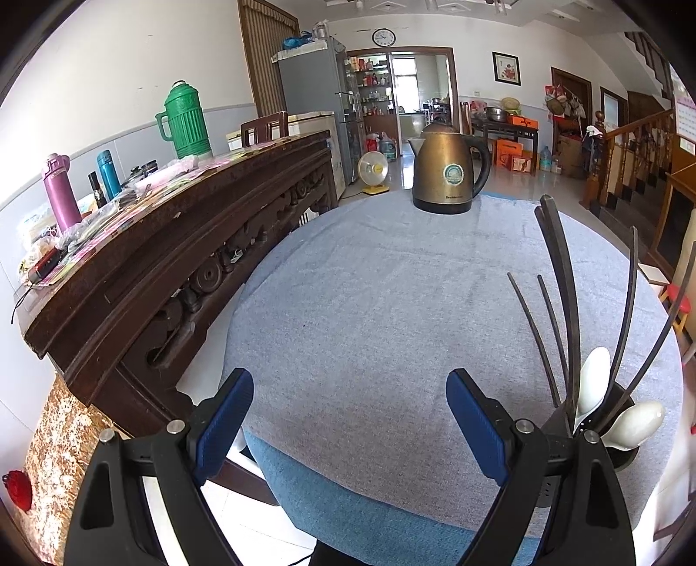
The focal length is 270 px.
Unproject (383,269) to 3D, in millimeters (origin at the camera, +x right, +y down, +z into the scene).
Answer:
(60, -48, 435)

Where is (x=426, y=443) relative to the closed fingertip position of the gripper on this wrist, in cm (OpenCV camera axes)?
(7.3, 9.8, 8.3)

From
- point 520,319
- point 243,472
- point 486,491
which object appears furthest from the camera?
point 243,472

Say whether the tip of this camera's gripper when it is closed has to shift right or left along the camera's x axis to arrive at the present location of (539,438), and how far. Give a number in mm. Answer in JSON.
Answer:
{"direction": "right", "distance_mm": 61}

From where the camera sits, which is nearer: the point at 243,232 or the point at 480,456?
the point at 480,456

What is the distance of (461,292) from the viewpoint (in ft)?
1.206

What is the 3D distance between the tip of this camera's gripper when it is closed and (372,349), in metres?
0.187

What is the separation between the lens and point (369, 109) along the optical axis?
3.561 m

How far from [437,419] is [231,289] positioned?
392 millimetres

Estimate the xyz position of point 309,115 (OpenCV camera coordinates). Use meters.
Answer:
(-0.265, -1.277, 1.532)

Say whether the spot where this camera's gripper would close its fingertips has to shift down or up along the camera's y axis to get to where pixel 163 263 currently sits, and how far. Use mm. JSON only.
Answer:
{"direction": "up", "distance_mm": 82}

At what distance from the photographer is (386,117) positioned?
3.574 metres

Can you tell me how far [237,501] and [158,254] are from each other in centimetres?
75.7

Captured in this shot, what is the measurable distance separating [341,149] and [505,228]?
2.450 metres

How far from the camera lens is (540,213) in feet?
0.343

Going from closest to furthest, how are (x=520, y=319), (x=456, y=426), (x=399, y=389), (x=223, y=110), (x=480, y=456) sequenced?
1. (x=480, y=456)
2. (x=456, y=426)
3. (x=399, y=389)
4. (x=520, y=319)
5. (x=223, y=110)

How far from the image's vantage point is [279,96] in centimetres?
215.5

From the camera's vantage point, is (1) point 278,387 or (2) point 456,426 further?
(1) point 278,387

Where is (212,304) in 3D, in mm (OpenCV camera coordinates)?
(-222, 9, 401)

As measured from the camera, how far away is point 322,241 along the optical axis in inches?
21.39

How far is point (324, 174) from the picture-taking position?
0.850m

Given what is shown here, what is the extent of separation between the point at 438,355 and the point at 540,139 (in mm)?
4926

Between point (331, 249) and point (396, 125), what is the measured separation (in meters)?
4.255

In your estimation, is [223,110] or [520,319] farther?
[223,110]

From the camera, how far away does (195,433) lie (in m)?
0.065

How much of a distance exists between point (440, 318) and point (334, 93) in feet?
9.199

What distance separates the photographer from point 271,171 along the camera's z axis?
530 mm
